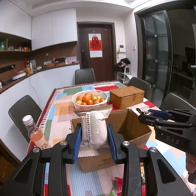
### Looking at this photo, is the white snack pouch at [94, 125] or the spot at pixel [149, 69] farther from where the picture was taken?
the spot at pixel [149, 69]

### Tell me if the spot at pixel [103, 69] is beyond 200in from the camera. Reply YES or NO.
NO

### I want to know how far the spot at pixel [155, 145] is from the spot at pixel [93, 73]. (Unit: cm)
161.9cm

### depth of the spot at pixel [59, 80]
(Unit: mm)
1854mm

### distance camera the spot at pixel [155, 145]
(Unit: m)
0.327m

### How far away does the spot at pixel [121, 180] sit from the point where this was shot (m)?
0.197m

